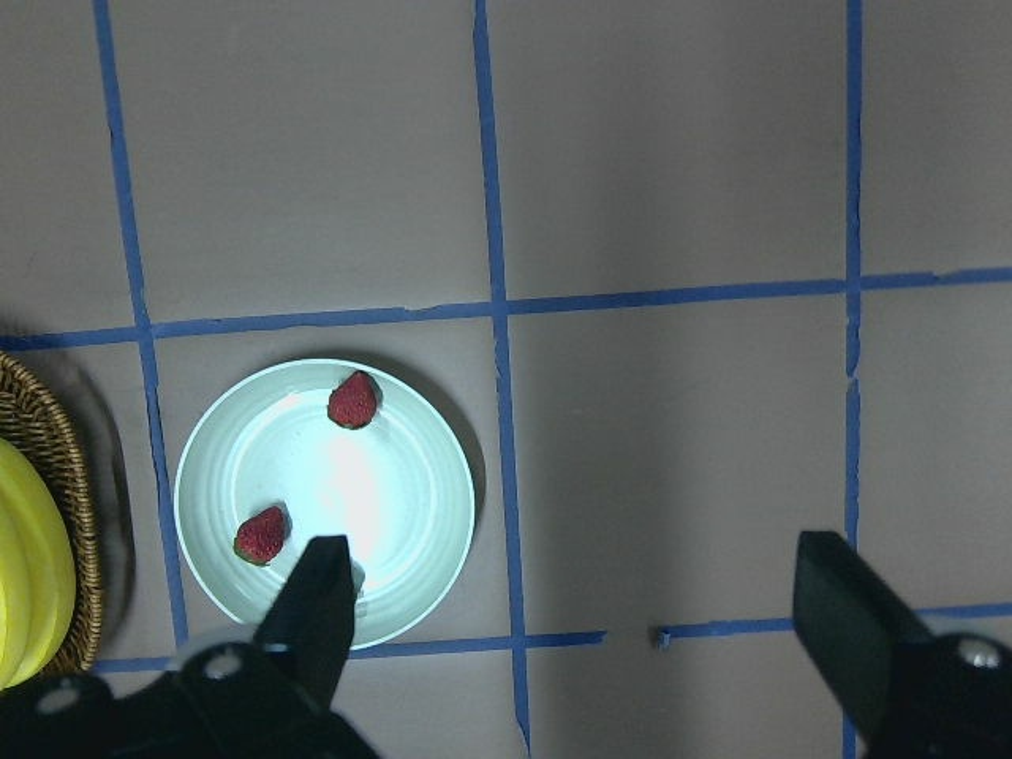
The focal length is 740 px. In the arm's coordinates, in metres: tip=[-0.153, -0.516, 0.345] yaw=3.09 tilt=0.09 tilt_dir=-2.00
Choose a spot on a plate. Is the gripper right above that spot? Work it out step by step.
Plate: at (402, 475)
Going straight down, the gripper lands at: (530, 372)
Error right in the image: about -0.089 m
Error up in the image: about -0.068 m
Image right, in the arm's axes = (cos(yaw), sin(yaw)) = (cos(3.09), sin(3.09)) = (-0.999, 0.052)
Image up, in the arm's axes = (-sin(yaw), cos(yaw)) = (-0.052, -0.999)
Move = error right * image right + error up * image up = -0.089 * (-0.999, 0.052) + (-0.068) * (-0.052, -0.999) = (0.092, 0.063) m
New position = tip + move = (-0.153, -0.516) + (0.092, 0.063) = (-0.061, -0.453) m
Length of the move = sqrt(0.092^2 + 0.063^2) = 0.112 m
Lined up (within 0.02 m)? 0.112 >= 0.02, so no
